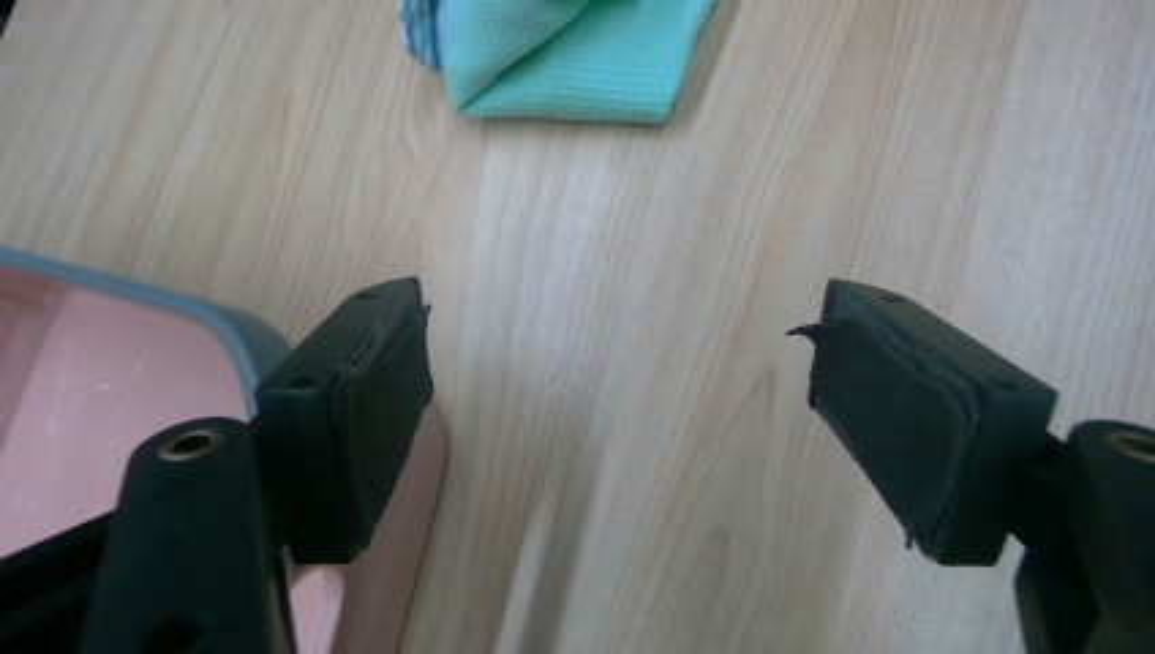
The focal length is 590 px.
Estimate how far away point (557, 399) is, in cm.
19.6
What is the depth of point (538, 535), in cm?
19.1
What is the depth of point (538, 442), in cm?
19.6
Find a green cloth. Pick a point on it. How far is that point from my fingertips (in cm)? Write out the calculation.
Where the fingertips would meet: at (630, 337), depth ≈ 11.2 cm
Green cloth: at (570, 61), depth ≈ 19.6 cm
Forward = object depth - fingertip depth = 19.6 - 11.2 = 8.4 cm
Right of the fingertips ≈ -1.2 cm
Down from the fingertips ≈ -9.1 cm
Straight-line distance = sqrt(forward^2 + right^2 + down^2) = sqrt(8.4^2 + (-1.2)^2 + (-9.1)^2) = 12.4 cm
